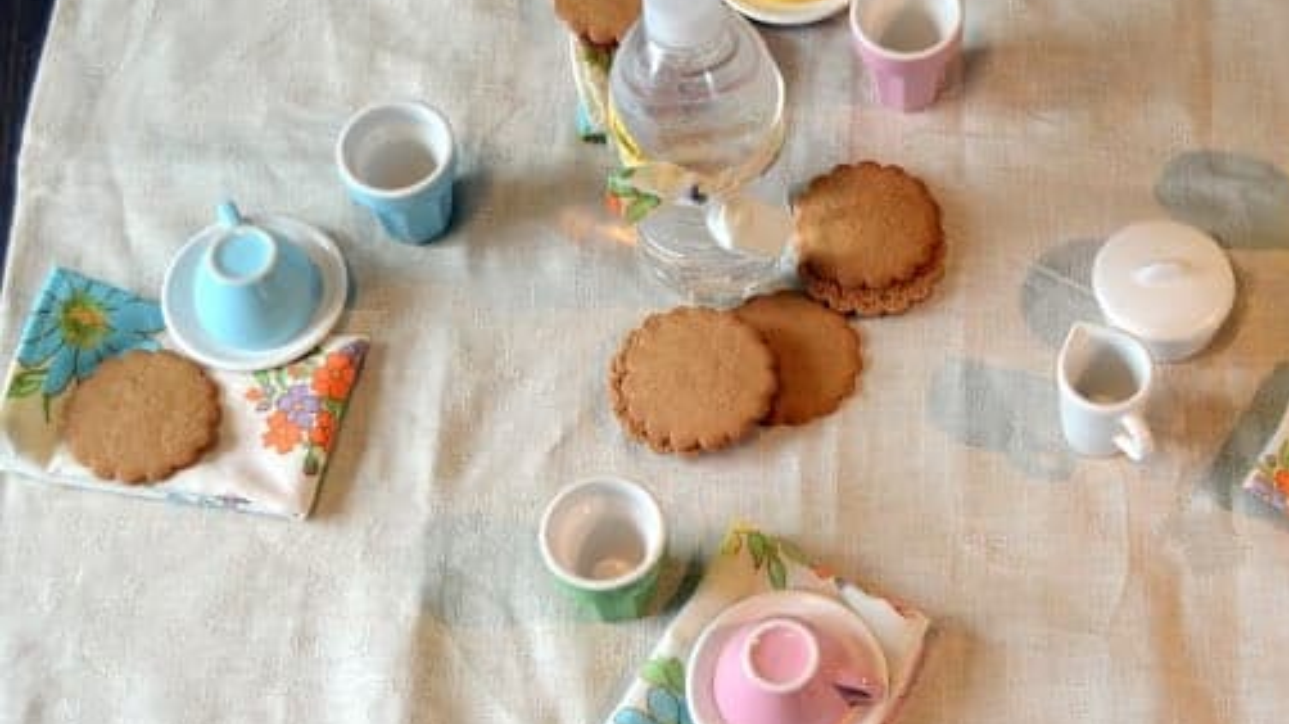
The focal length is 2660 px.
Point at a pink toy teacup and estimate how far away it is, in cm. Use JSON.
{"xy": [787, 684], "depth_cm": 96.5}
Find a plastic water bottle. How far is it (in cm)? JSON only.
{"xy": [702, 134], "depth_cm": 107.6}
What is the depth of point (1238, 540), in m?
1.038
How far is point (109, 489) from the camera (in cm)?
105.7
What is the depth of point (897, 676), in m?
1.005
